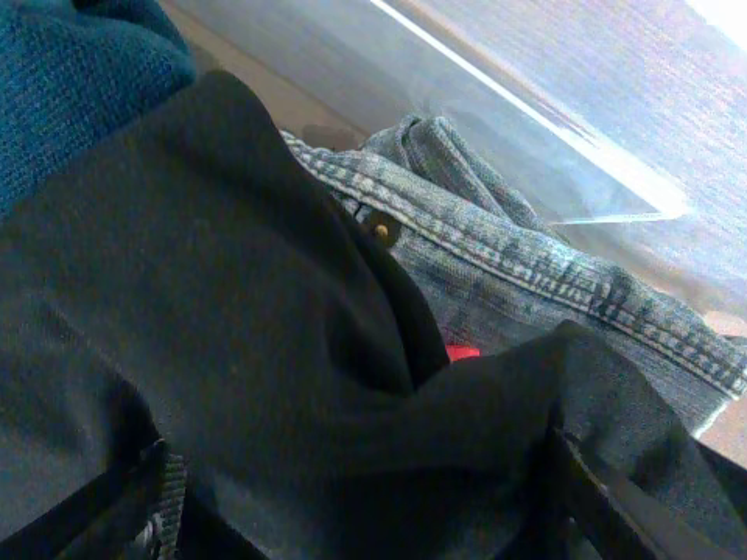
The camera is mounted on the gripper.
How far should the hand move laterally to line up with the black garment at (x=178, y=308) (inches)? Round it.

left 1 inch

Give the depth of the black garment at (x=178, y=308) relative to the camera. Give it in inches. Round it.

3 inches

in my own camera frame should I move up or down so I'm pointing straight at the black garment at (x=178, y=308)

up

